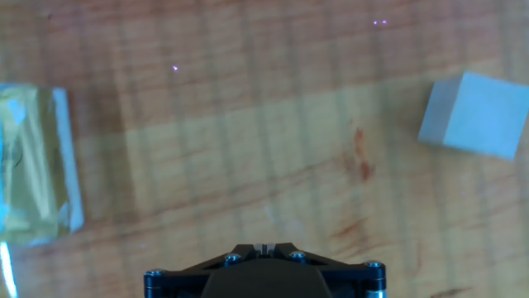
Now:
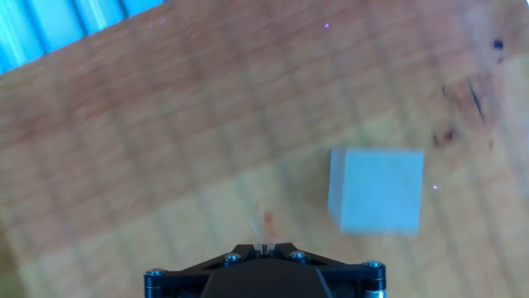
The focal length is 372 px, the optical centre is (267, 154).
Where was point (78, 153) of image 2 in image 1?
[198, 39]
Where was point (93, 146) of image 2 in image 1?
[213, 36]
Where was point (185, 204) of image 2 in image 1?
[285, 107]
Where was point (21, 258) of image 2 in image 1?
[125, 126]
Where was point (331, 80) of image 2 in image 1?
[447, 16]
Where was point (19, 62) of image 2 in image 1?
out of view
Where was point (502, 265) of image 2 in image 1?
out of view
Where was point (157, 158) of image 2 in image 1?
[268, 58]
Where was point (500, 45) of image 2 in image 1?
out of view
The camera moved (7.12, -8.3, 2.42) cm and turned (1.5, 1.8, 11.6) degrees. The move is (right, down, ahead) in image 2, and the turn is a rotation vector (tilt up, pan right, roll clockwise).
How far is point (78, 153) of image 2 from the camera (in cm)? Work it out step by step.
In image 1: (198, 39)
Lens distortion: small
Without the rotation = (198, 39) rotated by (-1.5, -1.8, -11.6) degrees = (166, 66)
Shift in x = 166 - 78 = 88 px
Pixels from centre = 166 - 267 = -101 px
Depth = (focal length × move right - pixels from centre × move ahead) / shift = (372 × 7.12 - (-101) × 2.42) / 88 = (2648.64 - (-244.42)) / 88 = 2893.06 / 88 = 32.9 cm
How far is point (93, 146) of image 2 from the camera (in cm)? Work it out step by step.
In image 1: (213, 36)
Lens distortion: small
Without the rotation = (213, 36) rotated by (-1.5, -1.8, -11.6) degrees = (180, 60)
Shift in x = 180 - 93 = 87 px
Pixels from centre = 180 - 267 = -87 px
Depth = (focal length × move right - pixels from centre × move ahead) / shift = (372 × 7.12 - (-87) × 2.42) / 87 = (2648.64 - (-210.54)) / 87 = 2859.18 / 87 = 32.9 cm
